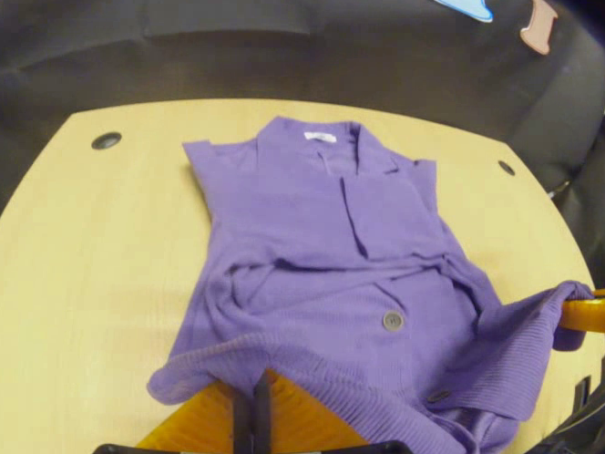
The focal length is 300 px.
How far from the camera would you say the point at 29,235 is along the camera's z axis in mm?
266

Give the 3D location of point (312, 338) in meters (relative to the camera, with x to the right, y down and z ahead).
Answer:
(0.012, 0.119, 0.257)

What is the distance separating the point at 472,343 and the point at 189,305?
31.1cm

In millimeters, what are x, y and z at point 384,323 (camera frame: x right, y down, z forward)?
(88, 110, 279)

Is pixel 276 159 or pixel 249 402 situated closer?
pixel 249 402

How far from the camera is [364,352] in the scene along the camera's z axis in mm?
259

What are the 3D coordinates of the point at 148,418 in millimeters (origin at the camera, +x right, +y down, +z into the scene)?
(-129, 193, 177)

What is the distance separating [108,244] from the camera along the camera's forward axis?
0.288m

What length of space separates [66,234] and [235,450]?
0.363 metres

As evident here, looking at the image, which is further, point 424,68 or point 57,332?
point 424,68

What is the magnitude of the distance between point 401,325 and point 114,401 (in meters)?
0.300

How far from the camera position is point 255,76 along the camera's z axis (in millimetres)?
530

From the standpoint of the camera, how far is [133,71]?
1.518 feet

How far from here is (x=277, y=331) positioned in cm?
25.2

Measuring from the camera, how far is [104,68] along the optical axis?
436 millimetres

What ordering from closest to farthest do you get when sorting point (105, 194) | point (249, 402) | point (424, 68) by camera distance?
point (249, 402) < point (105, 194) < point (424, 68)

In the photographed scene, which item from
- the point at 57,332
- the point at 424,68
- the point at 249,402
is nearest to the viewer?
the point at 249,402

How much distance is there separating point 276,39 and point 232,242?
0.463m

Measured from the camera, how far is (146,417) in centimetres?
17.8

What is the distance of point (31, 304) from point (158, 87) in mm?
550

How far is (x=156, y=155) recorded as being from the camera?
16.08 inches

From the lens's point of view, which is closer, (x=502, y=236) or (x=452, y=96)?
(x=502, y=236)

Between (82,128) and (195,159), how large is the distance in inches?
13.83
